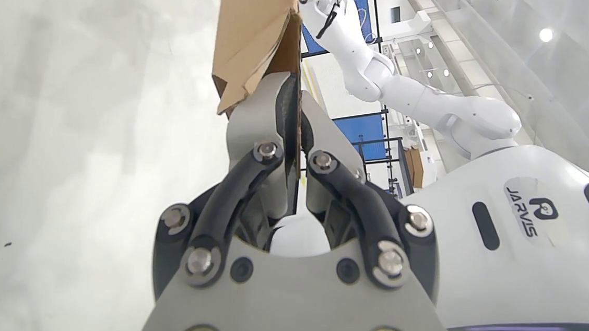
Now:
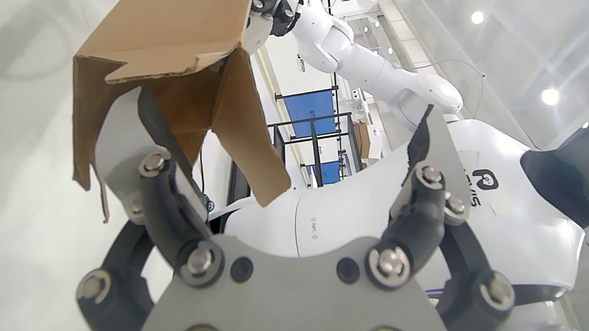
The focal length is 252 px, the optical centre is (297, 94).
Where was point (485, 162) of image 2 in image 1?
[544, 190]
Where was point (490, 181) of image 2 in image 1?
[548, 211]
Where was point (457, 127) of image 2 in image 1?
[514, 153]
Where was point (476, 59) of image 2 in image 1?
[548, 80]
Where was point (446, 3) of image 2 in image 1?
[508, 21]
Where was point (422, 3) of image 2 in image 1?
[481, 21]
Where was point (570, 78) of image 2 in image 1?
out of view
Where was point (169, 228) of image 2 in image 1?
on the gripper
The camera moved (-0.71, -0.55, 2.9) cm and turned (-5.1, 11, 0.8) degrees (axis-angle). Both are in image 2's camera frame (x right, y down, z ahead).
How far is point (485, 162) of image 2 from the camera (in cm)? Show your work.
In image 1: (544, 190)
Lens distortion: too large to triangulate
Depth by eye ≈ 37.5 cm
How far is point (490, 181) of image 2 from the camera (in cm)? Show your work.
In image 1: (548, 211)
Lens distortion: too large to triangulate
Depth by eye ≈ 35.4 cm
